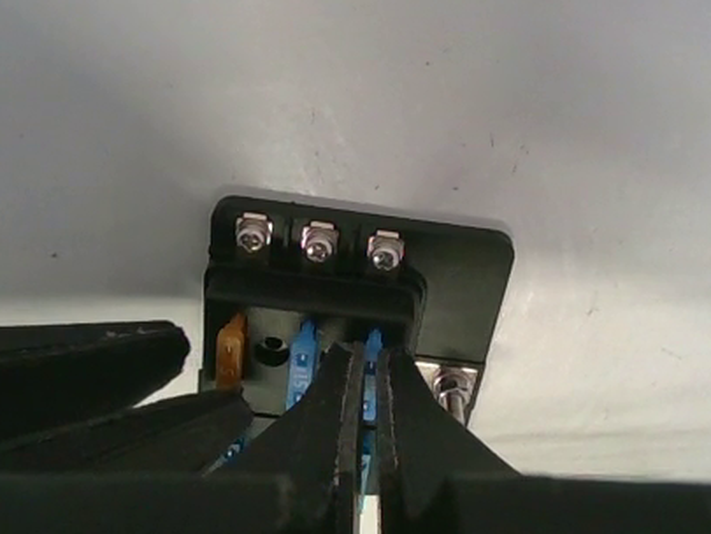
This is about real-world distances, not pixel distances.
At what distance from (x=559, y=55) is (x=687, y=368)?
9.2cm

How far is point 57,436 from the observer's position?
11.7 centimetres

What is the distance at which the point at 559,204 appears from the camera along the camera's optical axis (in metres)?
0.157

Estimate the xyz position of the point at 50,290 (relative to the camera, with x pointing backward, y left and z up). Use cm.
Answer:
(-17.6, 7.7, -0.6)

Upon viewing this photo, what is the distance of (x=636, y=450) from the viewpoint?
0.194 m

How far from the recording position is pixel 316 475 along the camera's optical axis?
0.255ft

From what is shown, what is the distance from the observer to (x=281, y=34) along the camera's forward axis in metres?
0.141

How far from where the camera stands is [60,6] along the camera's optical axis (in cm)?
14.0

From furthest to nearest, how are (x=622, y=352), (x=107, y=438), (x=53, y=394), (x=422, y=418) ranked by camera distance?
(x=622, y=352)
(x=53, y=394)
(x=107, y=438)
(x=422, y=418)

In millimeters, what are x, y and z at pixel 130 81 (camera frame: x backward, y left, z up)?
(-148, 47, 39)

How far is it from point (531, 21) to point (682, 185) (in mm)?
52

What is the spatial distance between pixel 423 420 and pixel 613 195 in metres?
0.085

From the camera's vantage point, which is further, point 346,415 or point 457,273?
point 457,273

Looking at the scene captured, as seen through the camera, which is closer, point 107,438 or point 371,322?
point 107,438

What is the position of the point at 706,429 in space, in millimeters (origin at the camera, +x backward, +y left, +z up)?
(-189, -99, -46)

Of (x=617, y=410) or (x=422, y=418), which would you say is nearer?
(x=422, y=418)

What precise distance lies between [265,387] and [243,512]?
0.423 ft

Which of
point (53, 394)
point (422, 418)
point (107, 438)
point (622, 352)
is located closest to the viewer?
point (422, 418)

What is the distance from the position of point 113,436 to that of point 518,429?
0.372 feet

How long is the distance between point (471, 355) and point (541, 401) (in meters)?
0.028

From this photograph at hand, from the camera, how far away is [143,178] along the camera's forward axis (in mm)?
159

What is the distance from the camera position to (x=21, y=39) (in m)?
0.144

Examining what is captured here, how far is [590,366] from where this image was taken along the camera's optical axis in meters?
0.180
